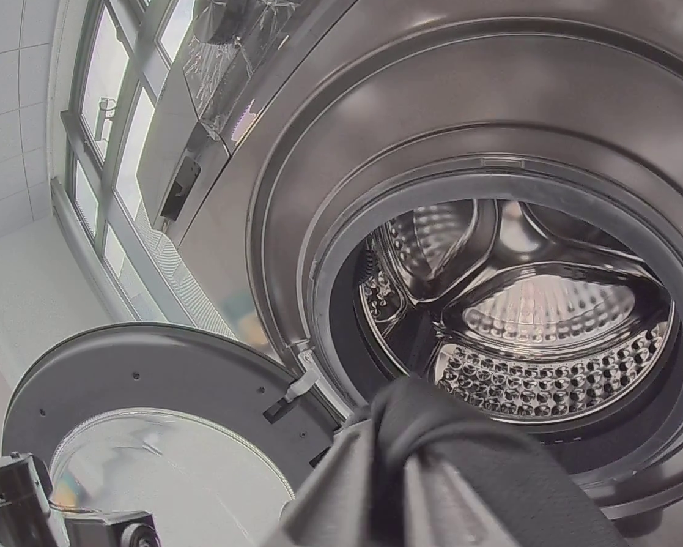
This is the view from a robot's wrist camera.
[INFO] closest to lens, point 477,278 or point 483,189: Point 483,189.
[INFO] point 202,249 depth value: 35 cm.
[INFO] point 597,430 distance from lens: 23 cm.
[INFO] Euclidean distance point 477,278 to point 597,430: 31 cm.
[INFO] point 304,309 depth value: 31 cm.
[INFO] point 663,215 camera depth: 11 cm.
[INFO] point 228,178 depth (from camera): 26 cm.
